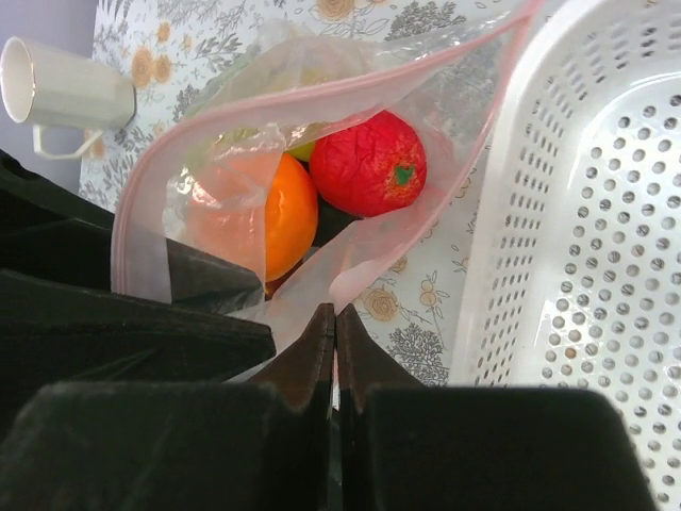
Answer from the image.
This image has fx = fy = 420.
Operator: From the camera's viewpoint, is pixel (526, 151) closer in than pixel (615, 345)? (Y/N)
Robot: Y
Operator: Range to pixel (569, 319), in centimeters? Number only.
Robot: 26.6
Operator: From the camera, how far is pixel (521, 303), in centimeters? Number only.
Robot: 26.7
